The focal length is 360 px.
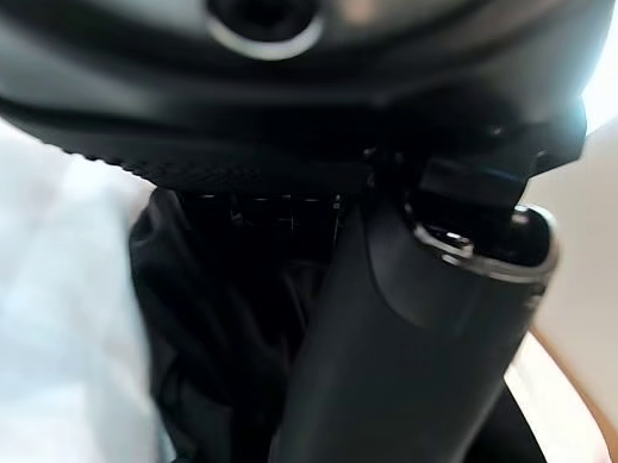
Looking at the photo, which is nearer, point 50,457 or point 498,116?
point 498,116

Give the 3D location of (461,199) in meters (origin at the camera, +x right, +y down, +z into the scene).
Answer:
(0.025, -0.005, 0.060)

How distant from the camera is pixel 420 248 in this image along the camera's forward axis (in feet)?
0.178

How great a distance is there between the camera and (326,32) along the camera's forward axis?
0.144 ft

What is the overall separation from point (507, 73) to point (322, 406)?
62 mm

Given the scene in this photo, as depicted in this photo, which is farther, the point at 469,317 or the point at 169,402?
the point at 169,402

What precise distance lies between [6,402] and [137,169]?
0.102 meters

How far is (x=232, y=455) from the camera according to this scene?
10.8cm

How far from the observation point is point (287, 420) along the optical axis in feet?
0.255

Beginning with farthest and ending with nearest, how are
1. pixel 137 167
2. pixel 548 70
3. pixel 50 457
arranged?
1. pixel 50 457
2. pixel 137 167
3. pixel 548 70

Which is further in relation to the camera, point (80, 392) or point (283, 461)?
point (80, 392)

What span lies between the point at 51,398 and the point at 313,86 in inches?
5.05

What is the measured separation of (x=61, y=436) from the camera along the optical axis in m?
0.108

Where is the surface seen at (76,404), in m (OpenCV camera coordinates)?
(-0.076, 0.057, 0.112)

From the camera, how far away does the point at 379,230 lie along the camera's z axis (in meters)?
0.059

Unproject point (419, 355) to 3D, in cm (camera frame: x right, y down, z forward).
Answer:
(1.9, 2.1, 6.0)

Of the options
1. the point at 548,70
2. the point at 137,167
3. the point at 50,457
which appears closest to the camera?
the point at 548,70

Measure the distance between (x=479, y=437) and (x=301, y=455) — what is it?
0.385ft

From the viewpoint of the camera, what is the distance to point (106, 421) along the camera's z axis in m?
0.113

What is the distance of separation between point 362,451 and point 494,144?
0.062 metres

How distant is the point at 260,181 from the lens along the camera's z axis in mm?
73

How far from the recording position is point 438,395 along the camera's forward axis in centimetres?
6.2
